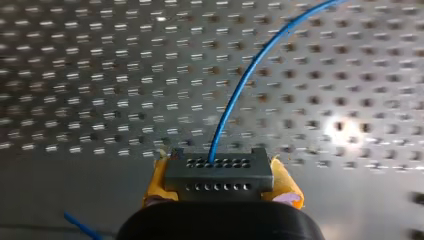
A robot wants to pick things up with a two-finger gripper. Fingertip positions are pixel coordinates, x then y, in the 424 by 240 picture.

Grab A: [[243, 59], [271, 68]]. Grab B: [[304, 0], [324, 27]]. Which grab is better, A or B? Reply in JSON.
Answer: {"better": "A", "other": "misses"}

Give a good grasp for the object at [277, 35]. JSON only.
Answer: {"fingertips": [[251, 41], [276, 61]]}

